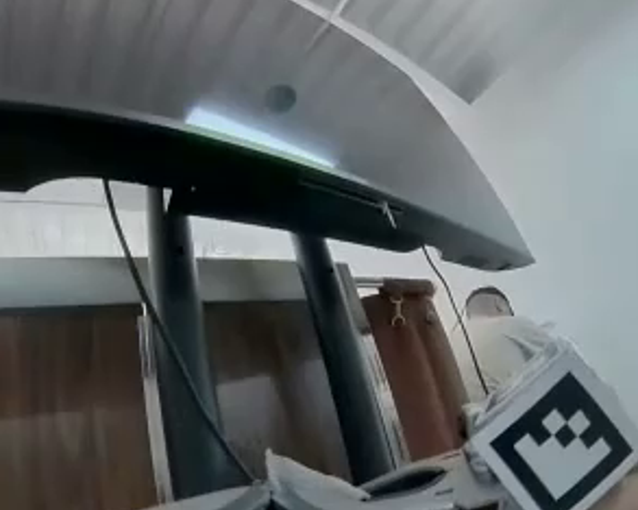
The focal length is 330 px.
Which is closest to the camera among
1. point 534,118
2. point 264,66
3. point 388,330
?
point 264,66

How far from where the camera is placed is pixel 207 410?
23.3cm

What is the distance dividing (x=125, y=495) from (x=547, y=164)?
9.377ft

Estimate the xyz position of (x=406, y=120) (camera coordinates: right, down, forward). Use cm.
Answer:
(18.2, -27.9, 67.9)

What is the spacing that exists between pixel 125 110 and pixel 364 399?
0.381 m

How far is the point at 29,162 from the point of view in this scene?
19.3 centimetres

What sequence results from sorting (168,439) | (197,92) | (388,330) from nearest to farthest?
(168,439) < (197,92) < (388,330)

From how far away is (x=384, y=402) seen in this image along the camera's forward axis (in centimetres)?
51.1

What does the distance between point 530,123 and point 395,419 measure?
2709 mm

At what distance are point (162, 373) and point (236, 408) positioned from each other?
0.189m

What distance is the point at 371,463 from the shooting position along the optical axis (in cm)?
32.5

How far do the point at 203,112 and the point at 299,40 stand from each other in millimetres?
439

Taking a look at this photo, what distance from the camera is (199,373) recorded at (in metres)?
0.248

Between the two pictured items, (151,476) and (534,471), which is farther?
(151,476)

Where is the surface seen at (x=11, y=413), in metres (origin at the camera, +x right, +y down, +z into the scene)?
(-0.362, 0.174, 0.255)

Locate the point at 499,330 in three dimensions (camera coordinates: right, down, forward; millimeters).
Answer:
(691, 261, 1167)

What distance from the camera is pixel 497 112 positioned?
8.499 feet

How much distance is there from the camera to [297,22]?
0.691 metres

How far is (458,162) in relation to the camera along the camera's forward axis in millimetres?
751

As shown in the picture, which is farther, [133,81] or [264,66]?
[264,66]

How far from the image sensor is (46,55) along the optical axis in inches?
8.42

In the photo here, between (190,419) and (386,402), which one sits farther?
(386,402)

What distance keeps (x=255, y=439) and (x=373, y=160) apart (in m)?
0.405
